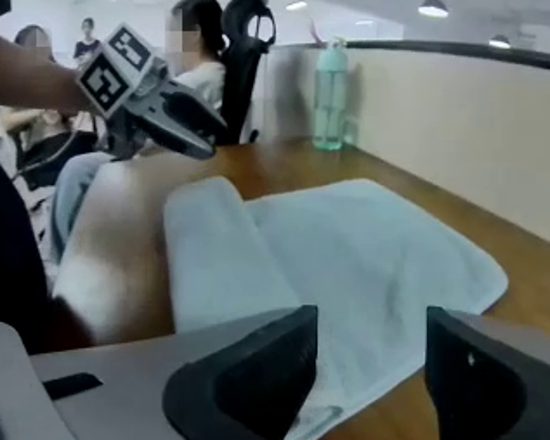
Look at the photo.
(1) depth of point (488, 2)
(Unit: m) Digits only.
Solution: 2.402
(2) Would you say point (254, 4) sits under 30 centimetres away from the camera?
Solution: no
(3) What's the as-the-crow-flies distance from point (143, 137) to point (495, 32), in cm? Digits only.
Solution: 598.1
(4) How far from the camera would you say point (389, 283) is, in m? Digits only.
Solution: 0.245
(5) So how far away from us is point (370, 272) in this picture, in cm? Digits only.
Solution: 26.2
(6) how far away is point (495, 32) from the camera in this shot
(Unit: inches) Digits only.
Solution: 115.5
